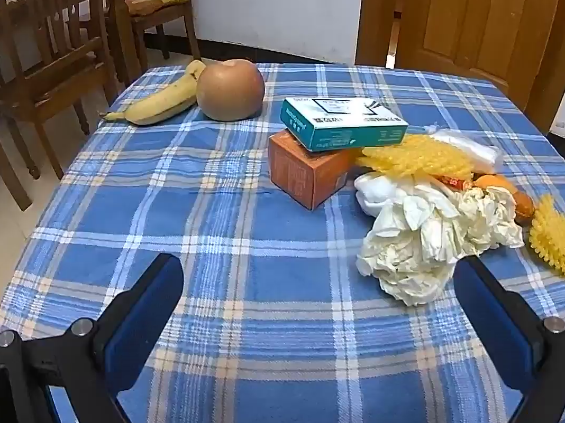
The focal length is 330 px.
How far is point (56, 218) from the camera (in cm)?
21.1
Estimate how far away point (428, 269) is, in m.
0.171
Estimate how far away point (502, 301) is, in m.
0.072
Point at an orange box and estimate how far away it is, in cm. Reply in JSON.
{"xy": [311, 177], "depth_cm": 22.7}
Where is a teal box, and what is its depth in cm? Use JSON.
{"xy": [320, 122], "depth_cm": 21.6}
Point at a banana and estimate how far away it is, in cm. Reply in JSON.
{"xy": [164, 103], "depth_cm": 31.9}
